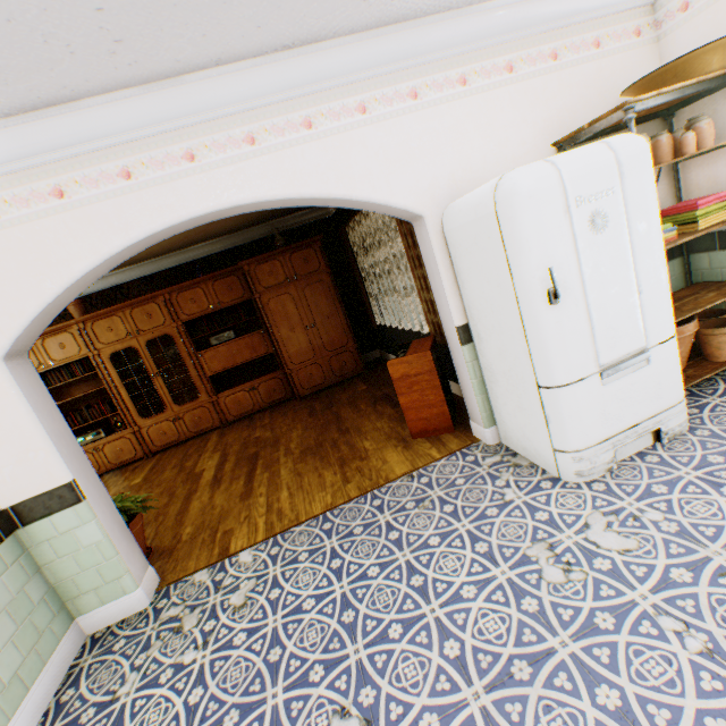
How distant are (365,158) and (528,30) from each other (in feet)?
5.10

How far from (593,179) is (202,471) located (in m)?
5.21

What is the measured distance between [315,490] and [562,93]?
3966 millimetres

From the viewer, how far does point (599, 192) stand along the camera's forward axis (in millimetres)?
2105

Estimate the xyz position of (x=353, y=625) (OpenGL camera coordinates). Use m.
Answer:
(-0.05, -1.46, -2.02)

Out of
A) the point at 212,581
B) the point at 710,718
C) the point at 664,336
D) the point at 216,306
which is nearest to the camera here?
the point at 710,718

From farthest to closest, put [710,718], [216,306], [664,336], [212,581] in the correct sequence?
[216,306], [212,581], [664,336], [710,718]

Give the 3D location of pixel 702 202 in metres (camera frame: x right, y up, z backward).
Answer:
(2.57, 1.22, -2.75)

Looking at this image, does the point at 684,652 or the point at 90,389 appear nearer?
the point at 684,652

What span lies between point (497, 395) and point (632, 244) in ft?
4.42

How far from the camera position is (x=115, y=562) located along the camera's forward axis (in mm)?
2635

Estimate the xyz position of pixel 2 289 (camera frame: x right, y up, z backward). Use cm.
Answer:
(-221, 45, -222)

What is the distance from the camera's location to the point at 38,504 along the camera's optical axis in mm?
2457

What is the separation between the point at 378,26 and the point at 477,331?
2.15 meters

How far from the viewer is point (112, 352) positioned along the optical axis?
237 inches

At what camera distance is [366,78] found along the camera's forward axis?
2492 millimetres

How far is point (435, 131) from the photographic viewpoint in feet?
8.79

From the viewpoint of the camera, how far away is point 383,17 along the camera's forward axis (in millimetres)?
2277

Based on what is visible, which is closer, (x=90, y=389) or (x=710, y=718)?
(x=710, y=718)

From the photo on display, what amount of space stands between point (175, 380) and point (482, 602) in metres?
6.32

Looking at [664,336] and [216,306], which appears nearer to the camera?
[664,336]

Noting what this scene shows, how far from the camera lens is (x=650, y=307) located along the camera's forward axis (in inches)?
91.5

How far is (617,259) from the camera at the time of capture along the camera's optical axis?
2207 mm
